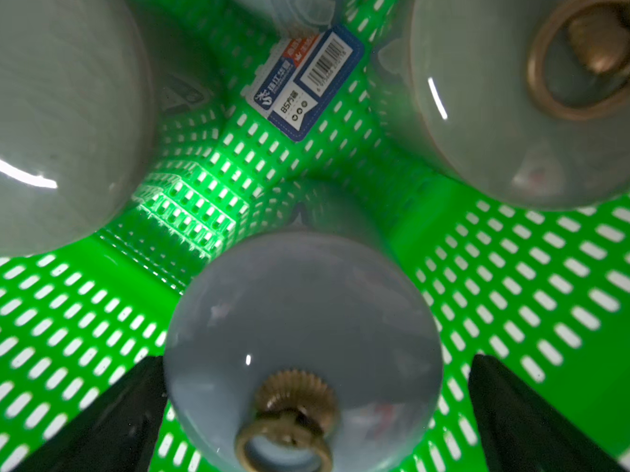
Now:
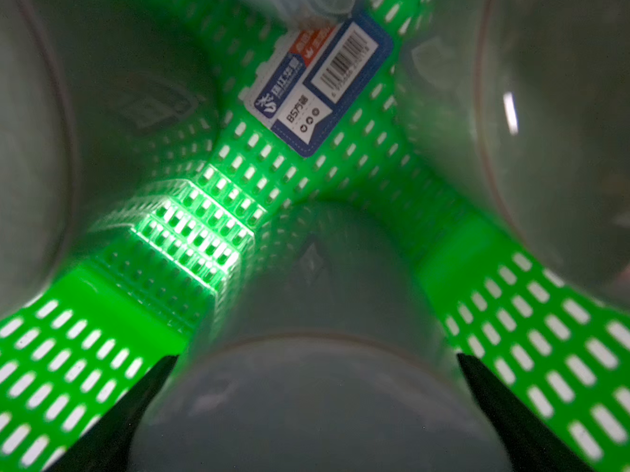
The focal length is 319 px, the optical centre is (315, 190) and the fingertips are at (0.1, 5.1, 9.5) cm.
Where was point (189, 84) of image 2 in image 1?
[201, 80]
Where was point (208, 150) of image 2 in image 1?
[214, 138]
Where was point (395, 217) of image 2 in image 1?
[370, 191]
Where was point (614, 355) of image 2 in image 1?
[533, 270]
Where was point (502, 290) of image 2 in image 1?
[457, 242]
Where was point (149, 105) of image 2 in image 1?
[166, 94]
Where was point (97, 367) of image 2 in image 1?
[105, 319]
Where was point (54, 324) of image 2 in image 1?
[66, 282]
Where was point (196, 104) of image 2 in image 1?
[207, 97]
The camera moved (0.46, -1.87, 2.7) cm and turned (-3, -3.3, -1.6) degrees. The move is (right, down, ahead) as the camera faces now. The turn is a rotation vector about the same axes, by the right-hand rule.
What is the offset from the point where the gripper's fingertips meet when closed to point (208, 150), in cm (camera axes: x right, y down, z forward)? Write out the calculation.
Same point in image 1: (214, 138)
Lens distortion: small
Corrected for the turn = (214, 138) rotated by (3, 3.3, 1.6) degrees = (235, 119)
Shift in y = 119 − 150 = -31 px
Pixels from centre = 119 − 190 = -71 px
Depth = (focal length × move down − pixels from centre × move ahead) ÷ shift = (319 × (-1.87) − (-71) × 2.7) ÷ (-31) = (-596.53 − (-191.7)) ÷ (-31) = -404.83 ÷ (-31) = 13.1 cm
Right of the camera = (x − centre x) × depth ÷ focal length = (208 − 315) × 13.1 ÷ 319 = -4.4 cm
Down from the camera = (y − centre y) × depth ÷ focal length = (150 − 190) × 13.1 ÷ 319 = -1.6 cm
Offset = (right, down, depth) − fingertips = (-4.4, -1.6, 13.1) − (0.1, 5.1, 9.5) = (-4.5, -6.7, 3.6) cm
Between the fingers? no
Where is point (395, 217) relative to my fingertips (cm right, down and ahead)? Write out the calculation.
Same point in image 1: (370, 191)
Lens distortion: small
Corrected for the turn = (370, 191) rotated by (3, 3.3, 1.6) degrees = (389, 176)
Shift in y = 176 − 217 = -41 px
Pixels from centre = 176 − 190 = -14 px
Depth = (focal length × move down − pixels from centre × move ahead) ÷ shift = (319 × (-1.87) − (-14) × 2.7) ÷ (-41) = (-596.53 − (-37.8)) ÷ (-41) = -558.73 ÷ (-41) = 13.6 cm
Right of the camera ≈ 3.4 cm
Down from the camera ≈ 1.0 cm
Offset = (right, down, depth) − fingertips = (3.4, 1.0, 13.6) − (0.1, 5.1, 9.5) = (3.3, -4.1, 4.1) cm
Between the fingers? no
